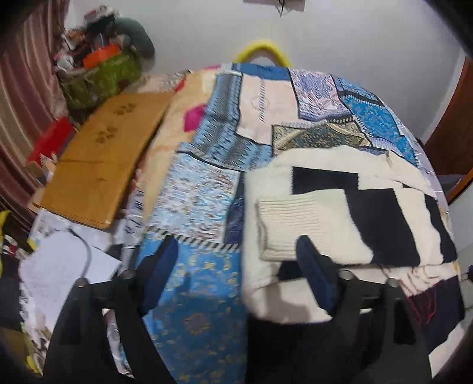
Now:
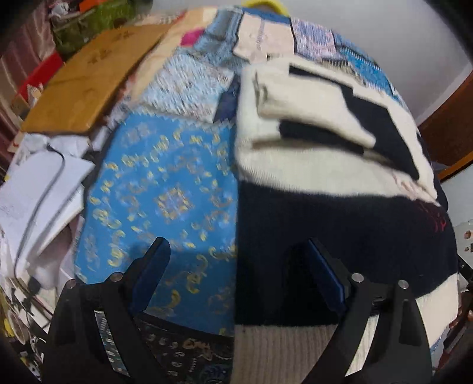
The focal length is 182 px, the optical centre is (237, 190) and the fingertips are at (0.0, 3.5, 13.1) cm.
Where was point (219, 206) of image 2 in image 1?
[233, 328]
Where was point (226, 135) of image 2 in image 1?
[235, 260]
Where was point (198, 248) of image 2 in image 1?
[219, 355]
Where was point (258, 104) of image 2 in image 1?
[260, 244]
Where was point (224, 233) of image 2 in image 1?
[238, 347]
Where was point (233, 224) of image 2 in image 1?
[245, 346]
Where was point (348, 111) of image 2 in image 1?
[350, 223]
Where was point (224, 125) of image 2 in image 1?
[233, 249]
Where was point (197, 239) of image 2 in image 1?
[217, 350]
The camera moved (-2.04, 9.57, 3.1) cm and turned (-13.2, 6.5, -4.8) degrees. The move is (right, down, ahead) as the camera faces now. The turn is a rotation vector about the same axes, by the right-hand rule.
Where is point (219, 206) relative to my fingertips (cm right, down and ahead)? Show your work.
In image 1: (233, 328)
Lens distortion: too large to triangulate
Depth ≈ 15.3 cm
Right of the camera = (x - centre x) * depth / focal length = (219 - 237) * 15.3 / 182 = -1.5 cm
Down from the camera = (y - centre y) * depth / focal length = (206 - 190) * 15.3 / 182 = 1.3 cm
From the fingertips = (right, down, depth) - fingertips = (-1.5, 1.3, 15.3) - (0.0, 3.5, 13.1) = (-1.5, -2.2, 2.2) cm
Between the fingers? no
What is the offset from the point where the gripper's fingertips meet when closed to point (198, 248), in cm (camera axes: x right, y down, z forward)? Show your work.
In image 1: (219, 355)
Lens distortion: too large to triangulate
Depth ≈ 13.7 cm
Right of the camera ≈ -3.1 cm
Down from the camera ≈ 4.6 cm
From the fingertips = (right, down, depth) - fingertips = (-3.1, 4.6, 13.7) - (0.0, 3.5, 13.1) = (-3.1, 1.1, 0.6) cm
Between the fingers? maybe
